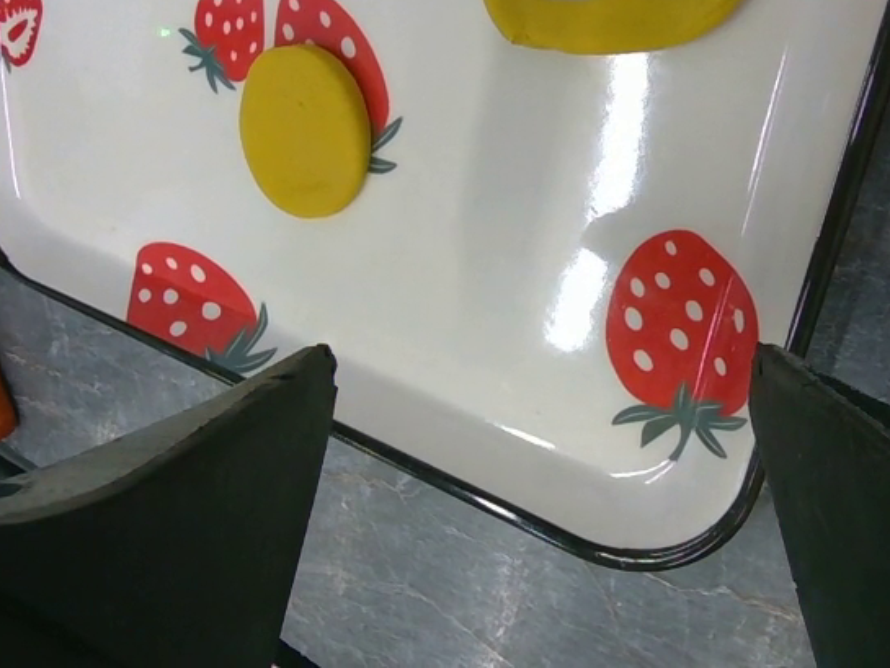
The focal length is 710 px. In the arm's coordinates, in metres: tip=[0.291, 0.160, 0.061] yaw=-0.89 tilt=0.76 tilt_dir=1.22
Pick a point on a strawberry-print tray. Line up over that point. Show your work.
Strawberry-print tray: at (582, 239)
Going straight down, the gripper lands at: (625, 297)
Gap right in the image ≈ -0.012 m
Gap up in the image ≈ 0.015 m
Image right, in the arm's axes = (cos(yaw), sin(yaw)) = (cos(-0.89), sin(-0.89)) = (0.629, -0.777)
Image up, in the arm's axes = (-sin(yaw), cos(yaw)) = (0.777, 0.629)
Move = gap right × image right + gap up × image up = -0.012 × (0.629, -0.777) + 0.015 × (0.777, 0.629) = (0.004, 0.019) m
Target = tip + move = (0.291, 0.160) + (0.004, 0.019) = (0.295, 0.179) m
Distance to move = √(0.004² + 0.019²) = 0.019 m
Lined up already (within 0.02 m)? 0.019 < 0.02, so yes
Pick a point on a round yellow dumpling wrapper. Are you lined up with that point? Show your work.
Round yellow dumpling wrapper: at (302, 116)
Going straight down, the gripper lands at: (625, 297)
Gap right in the image ≈ -0.104 m
Gap up in the image ≈ 0.048 m
Image right, in the arm's axes = (cos(yaw), sin(yaw)) = (cos(-0.89), sin(-0.89)) = (0.629, -0.777)
Image up, in the arm's axes = (-sin(yaw), cos(yaw)) = (0.777, 0.629)
Move = gap right × image right + gap up × image up = -0.104 × (0.629, -0.777) + 0.048 × (0.777, 0.629) = (-0.028, 0.111) m
Target = tip + move = (0.291, 0.160) + (-0.028, 0.111) = (0.263, 0.271) m
Distance to move = √((-0.028)² + 0.111²) = 0.114 m
Lined up (within 0.02 m)? 0.114 ≥ 0.02, so no
